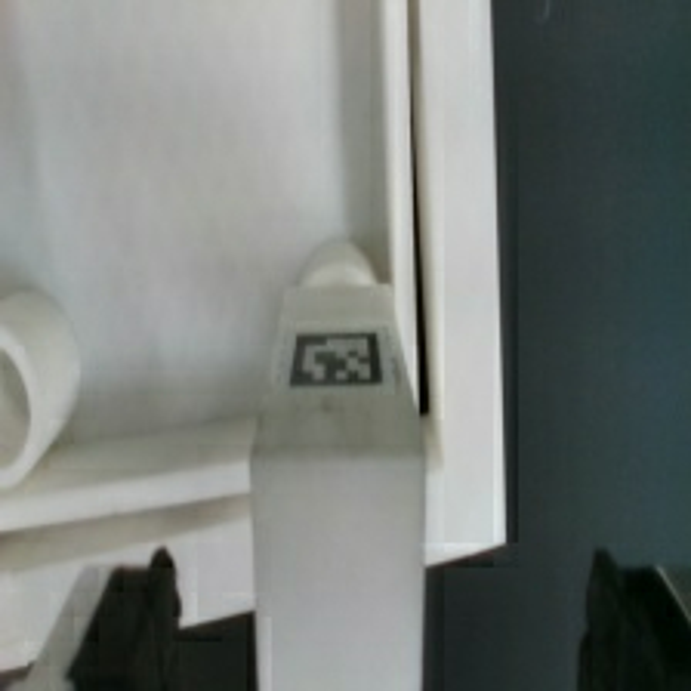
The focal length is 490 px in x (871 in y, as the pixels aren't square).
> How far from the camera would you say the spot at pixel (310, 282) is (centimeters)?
roughly 15.3 cm
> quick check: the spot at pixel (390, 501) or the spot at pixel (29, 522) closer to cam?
the spot at pixel (390, 501)
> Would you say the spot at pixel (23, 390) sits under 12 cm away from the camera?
no
